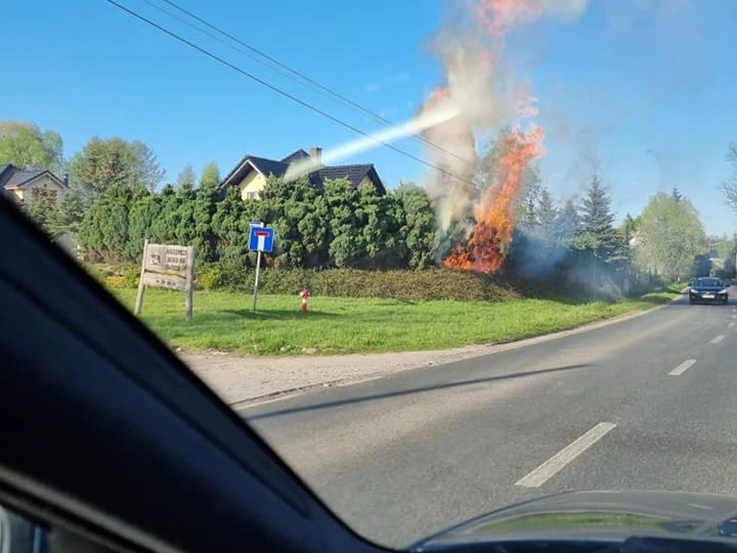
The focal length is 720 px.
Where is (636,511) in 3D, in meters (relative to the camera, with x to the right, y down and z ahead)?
(1.00, 0.88, 2.71)

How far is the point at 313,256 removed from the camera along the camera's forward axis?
30.3 meters

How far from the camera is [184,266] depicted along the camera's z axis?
12109 mm

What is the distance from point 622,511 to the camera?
8.83 feet

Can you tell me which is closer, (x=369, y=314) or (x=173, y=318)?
(x=173, y=318)

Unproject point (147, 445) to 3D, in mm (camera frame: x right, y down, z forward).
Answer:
(-384, 293, 1257)

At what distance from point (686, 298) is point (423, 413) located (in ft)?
149

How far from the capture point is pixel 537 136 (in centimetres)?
3123

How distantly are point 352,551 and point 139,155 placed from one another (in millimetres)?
5316

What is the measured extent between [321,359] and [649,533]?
35.5ft

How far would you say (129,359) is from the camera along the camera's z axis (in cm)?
131

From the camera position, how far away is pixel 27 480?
1072 mm

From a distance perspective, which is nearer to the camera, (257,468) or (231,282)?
(257,468)

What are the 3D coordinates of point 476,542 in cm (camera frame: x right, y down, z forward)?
(35, 85, 233)

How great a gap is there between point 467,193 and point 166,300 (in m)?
29.3

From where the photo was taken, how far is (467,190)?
33.2 metres

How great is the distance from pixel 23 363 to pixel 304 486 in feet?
2.85

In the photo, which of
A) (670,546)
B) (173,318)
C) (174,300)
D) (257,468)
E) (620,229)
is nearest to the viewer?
(257,468)

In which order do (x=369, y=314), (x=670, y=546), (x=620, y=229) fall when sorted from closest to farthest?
1. (x=670, y=546)
2. (x=369, y=314)
3. (x=620, y=229)

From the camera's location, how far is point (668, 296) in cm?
5109

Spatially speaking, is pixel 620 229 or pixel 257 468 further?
pixel 620 229

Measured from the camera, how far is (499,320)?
22484 mm

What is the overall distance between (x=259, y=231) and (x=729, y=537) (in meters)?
17.7
